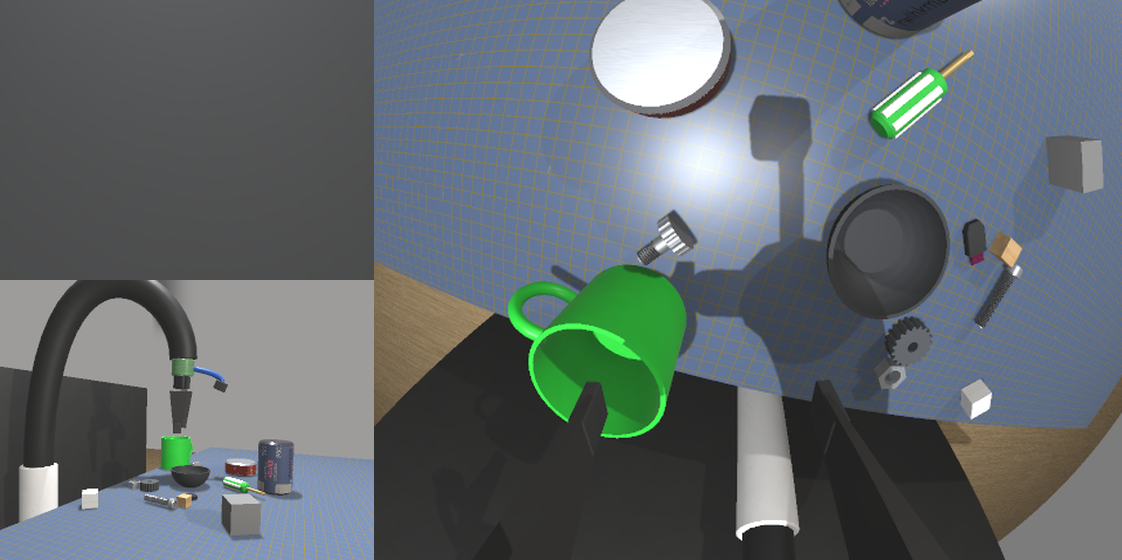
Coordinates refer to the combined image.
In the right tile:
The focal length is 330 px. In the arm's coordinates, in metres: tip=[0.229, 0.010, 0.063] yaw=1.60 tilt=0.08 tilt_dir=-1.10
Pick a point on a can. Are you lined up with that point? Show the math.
Can: pixel (661, 52)
Where the gripper would land: (720, 291)
Gap right in the image: about -0.031 m
Gap up in the image: about 0.161 m
Image right, in the arm's axes = (cos(yaw), sin(yaw)) = (cos(1.60), sin(1.60)) = (-0.029, 1.000)
Image up, in the arm's axes = (-sin(yaw), cos(yaw)) = (-1.000, -0.029)
Move = gap right * image right + gap up * image up = -0.031 * (-0.029, 1.000) + 0.161 * (-1.000, -0.029) = (-0.160, -0.036) m
Goal = tip + move = (0.229, 0.010) + (-0.160, -0.036) = (0.069, -0.026) m
Length of the move = sqrt((-0.160)^2 + (-0.036)^2) = 0.164 m
Lined up (within 0.02 m)? 0.164 >= 0.02, so no
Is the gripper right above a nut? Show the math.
Nut: pixel (892, 378)
Where the gripper would land: (720, 291)
Gap right in the image: about 0.160 m
Gap up in the image: about -0.081 m
Image right, in the arm's axes = (cos(yaw), sin(yaw)) = (cos(1.60), sin(1.60)) = (-0.029, 1.000)
Image up, in the arm's axes = (-sin(yaw), cos(yaw)) = (-1.000, -0.029)
Move = gap right * image right + gap up * image up = 0.160 * (-0.029, 1.000) + (-0.081) * (-1.000, -0.029) = (0.076, 0.162) m
Goal = tip + move = (0.229, 0.010) + (0.076, 0.162) = (0.305, 0.172) m
Length of the move = sqrt(0.076^2 + 0.162^2) = 0.179 m
Lined up (within 0.02 m)? 0.179 >= 0.02, so no
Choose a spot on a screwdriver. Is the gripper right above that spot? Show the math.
Screwdriver: pixel (913, 99)
Where the gripper would land: (720, 291)
Gap right in the image: about 0.125 m
Gap up in the image: about 0.146 m
Image right, in the arm's axes = (cos(yaw), sin(yaw)) = (cos(1.60), sin(1.60)) = (-0.029, 1.000)
Image up, in the arm's axes = (-sin(yaw), cos(yaw)) = (-1.000, -0.029)
Move = gap right * image right + gap up * image up = 0.125 * (-0.029, 1.000) + 0.146 * (-1.000, -0.029) = (-0.150, 0.121) m
Goal = tip + move = (0.229, 0.010) + (-0.150, 0.121) = (0.079, 0.131) m
Length of the move = sqrt((-0.150)^2 + 0.121^2) = 0.193 m
Lined up (within 0.02 m)? 0.193 >= 0.02, so no
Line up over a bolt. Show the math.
Bolt: pixel (671, 237)
Where the gripper would land: (720, 291)
Gap right in the image: about -0.030 m
Gap up in the image: about 0.048 m
Image right, in the arm's axes = (cos(yaw), sin(yaw)) = (cos(1.60), sin(1.60)) = (-0.029, 1.000)
Image up, in the arm's axes = (-sin(yaw), cos(yaw)) = (-1.000, -0.029)
Move = gap right * image right + gap up * image up = -0.030 * (-0.029, 1.000) + 0.048 * (-1.000, -0.029) = (-0.047, -0.031) m
Goal = tip + move = (0.229, 0.010) + (-0.047, -0.031) = (0.182, -0.021) m
Length of the move = sqrt((-0.047)^2 + (-0.031)^2) = 0.056 m
Lined up before the move (within 0.02 m)? 0.056 >= 0.02, so no
